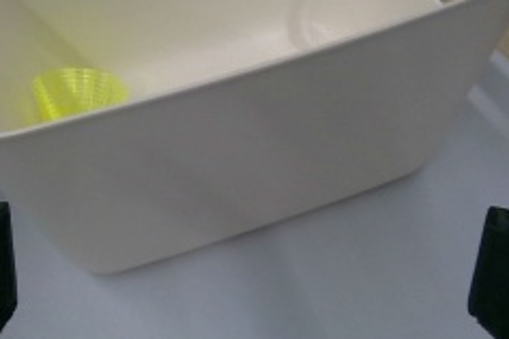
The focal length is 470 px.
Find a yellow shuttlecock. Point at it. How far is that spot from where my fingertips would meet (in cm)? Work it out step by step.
Where the fingertips would meet: at (231, 209), depth ≈ 11.2 cm
Yellow shuttlecock: at (74, 91), depth ≈ 29.3 cm
Forward = object depth − fingertip depth = 29.3 − 11.2 = 18.1 cm
Right of the fingertips ≈ -8.5 cm
Down from the fingertips ≈ -6.4 cm
Total distance = √(forward² + right² + down²) = √(18.1² + (-8.5)² + (-6.4)²) = 21.0 cm
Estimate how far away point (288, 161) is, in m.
0.224
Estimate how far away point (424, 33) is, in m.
0.176
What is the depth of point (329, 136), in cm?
21.6
